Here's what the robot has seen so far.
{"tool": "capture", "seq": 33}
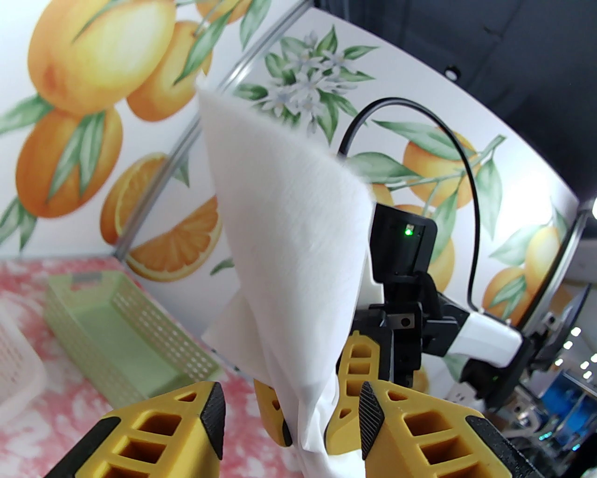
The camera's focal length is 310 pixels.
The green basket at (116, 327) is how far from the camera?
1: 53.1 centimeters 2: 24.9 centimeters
1
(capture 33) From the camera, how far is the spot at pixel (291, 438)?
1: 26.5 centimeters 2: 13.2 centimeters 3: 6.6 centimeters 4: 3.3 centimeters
2
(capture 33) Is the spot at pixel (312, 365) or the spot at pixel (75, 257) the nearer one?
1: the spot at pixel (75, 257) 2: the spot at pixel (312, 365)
2
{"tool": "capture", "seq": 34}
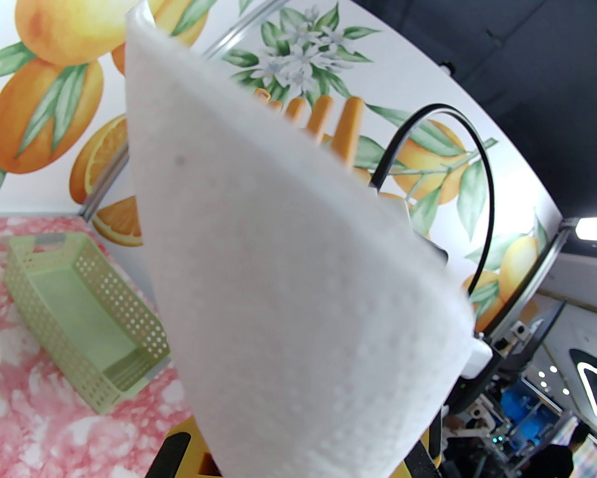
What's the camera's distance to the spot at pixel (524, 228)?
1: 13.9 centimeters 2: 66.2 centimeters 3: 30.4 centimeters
2
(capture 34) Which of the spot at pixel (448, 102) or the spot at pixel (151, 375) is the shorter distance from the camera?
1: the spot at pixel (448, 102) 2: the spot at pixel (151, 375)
2
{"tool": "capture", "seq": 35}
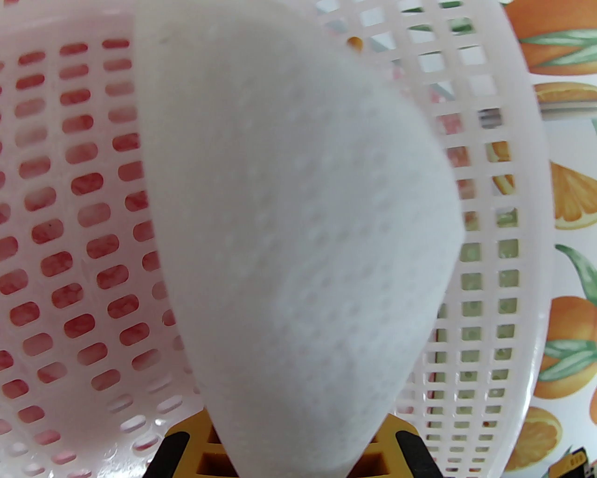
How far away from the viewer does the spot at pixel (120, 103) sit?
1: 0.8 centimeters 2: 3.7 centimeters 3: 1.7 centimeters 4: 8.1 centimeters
4
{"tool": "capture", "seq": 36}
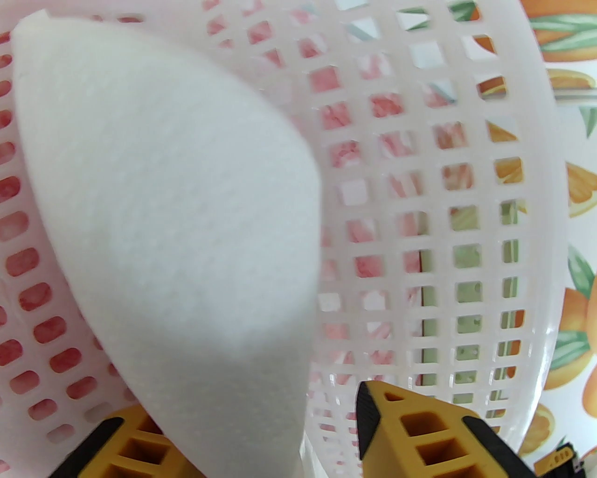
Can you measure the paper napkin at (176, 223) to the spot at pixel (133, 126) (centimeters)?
1.6 centimeters
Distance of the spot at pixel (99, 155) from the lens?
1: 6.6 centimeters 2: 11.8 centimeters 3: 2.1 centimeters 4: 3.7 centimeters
4
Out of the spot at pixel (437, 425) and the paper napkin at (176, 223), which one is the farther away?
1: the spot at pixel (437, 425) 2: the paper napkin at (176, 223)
1
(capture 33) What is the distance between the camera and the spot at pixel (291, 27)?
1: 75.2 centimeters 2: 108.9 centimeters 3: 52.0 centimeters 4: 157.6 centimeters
1
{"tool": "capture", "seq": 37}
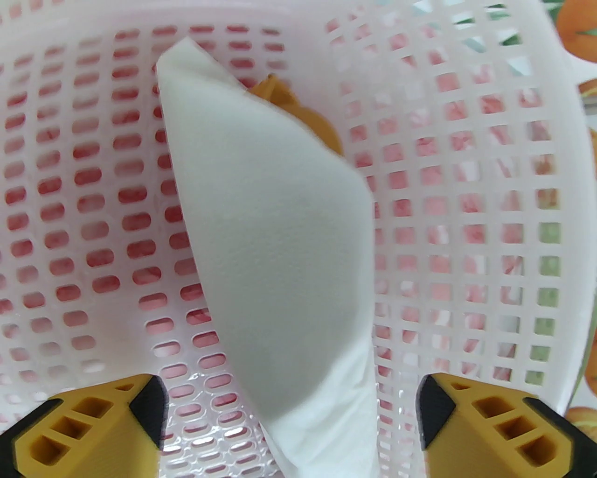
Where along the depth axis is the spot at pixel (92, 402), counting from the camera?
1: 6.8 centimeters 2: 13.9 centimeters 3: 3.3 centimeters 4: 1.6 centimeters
1
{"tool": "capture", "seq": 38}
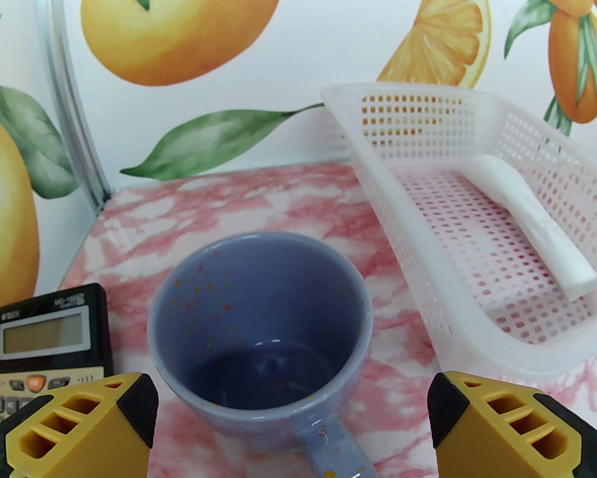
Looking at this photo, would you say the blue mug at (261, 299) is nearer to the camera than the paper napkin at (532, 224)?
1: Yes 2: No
1
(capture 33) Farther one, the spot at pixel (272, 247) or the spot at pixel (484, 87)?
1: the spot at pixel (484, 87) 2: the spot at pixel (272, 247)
1
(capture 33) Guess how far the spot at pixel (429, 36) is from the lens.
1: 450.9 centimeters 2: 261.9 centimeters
2
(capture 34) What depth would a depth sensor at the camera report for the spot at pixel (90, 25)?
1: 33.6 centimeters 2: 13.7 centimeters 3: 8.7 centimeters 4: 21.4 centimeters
1
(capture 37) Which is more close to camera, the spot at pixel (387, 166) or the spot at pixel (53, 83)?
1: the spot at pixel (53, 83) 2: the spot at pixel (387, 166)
1
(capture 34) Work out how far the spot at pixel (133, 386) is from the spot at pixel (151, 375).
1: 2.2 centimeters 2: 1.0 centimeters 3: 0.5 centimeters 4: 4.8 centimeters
4
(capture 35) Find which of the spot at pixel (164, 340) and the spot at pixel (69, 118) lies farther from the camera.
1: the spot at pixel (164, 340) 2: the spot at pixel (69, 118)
1
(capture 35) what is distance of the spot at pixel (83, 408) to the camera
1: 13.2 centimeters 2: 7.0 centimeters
2
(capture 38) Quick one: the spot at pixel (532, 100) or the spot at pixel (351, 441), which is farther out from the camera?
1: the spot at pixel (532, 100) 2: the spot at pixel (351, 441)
1
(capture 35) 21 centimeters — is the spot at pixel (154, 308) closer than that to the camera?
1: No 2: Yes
2
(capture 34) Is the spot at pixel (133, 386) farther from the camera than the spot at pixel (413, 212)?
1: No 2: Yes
1
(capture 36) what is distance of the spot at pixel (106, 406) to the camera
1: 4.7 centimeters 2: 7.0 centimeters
2
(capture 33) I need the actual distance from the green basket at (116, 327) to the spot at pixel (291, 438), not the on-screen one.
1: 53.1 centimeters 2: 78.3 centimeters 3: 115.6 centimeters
1
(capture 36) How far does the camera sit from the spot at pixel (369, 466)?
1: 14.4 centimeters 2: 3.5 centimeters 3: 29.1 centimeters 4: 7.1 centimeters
4
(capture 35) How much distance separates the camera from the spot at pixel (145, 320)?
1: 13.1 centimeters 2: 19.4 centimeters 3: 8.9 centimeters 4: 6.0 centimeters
3
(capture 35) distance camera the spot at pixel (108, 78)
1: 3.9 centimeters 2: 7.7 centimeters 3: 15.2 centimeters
2
